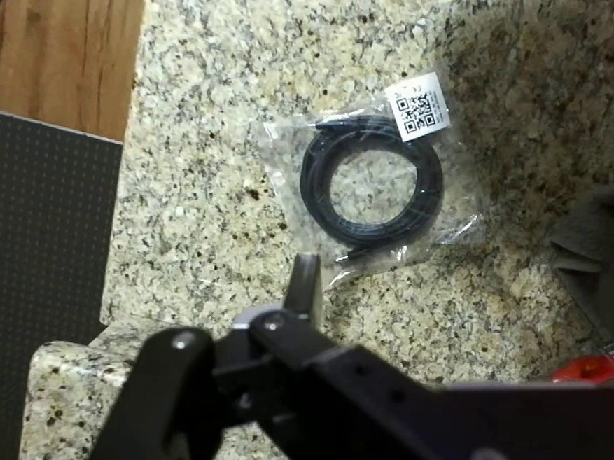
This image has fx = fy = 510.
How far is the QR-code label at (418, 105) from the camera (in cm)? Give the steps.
Real size: about 5.1 cm
Opposite edges: (409, 79), (428, 133)
Apparent size = sqrt((428 - 409)^2 + (133 - 79)^2) = 57 px
Distance = focal length * real size / apparent size = 510 * 5.1 / 57 = 45.6 cm
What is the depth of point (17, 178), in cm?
136.6
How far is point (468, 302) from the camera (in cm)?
53.1
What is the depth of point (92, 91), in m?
1.306
